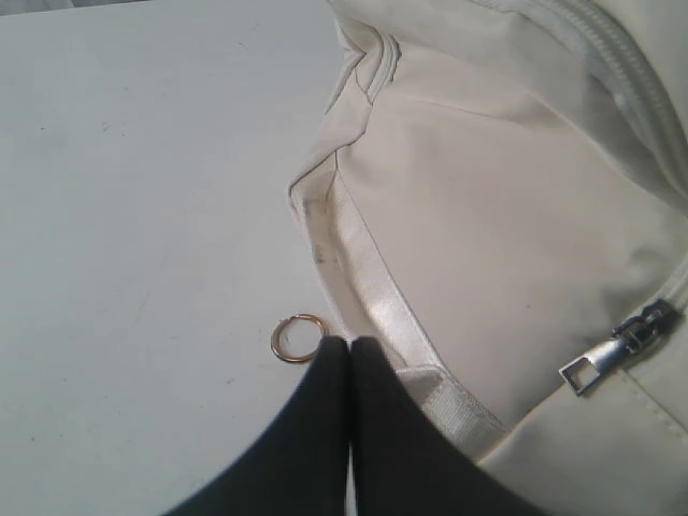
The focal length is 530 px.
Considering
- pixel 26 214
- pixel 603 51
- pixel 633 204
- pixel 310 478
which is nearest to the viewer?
pixel 310 478

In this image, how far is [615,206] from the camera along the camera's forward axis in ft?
0.567

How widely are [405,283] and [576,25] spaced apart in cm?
12.8

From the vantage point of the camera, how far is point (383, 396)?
8.9 cm

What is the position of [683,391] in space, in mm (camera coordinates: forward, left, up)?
(150, -96, -44)

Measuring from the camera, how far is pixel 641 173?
13.2 centimetres

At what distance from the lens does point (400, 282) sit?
8.90 inches

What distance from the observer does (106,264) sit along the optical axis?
1.083ft

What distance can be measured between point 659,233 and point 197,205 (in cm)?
27.8

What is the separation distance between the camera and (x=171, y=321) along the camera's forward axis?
0.954 ft

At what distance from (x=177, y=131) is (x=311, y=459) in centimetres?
40.0

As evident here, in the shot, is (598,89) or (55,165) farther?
(55,165)

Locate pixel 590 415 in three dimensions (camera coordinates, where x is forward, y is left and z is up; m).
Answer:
(0.167, -0.077, -0.056)

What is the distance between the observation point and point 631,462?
0.157 metres

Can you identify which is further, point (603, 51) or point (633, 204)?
point (633, 204)

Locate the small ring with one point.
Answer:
(297, 338)

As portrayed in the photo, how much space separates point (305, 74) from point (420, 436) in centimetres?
44.2

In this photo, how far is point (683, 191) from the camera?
13.0 centimetres
